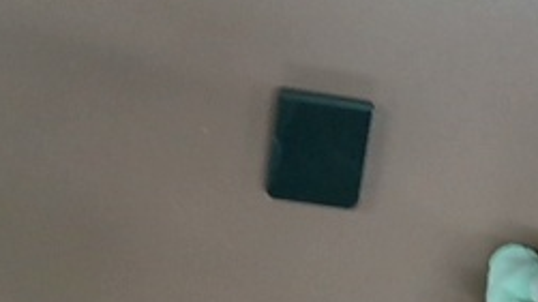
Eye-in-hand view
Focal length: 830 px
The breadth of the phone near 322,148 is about 2.9 inches.
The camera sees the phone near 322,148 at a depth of 25.0 inches.
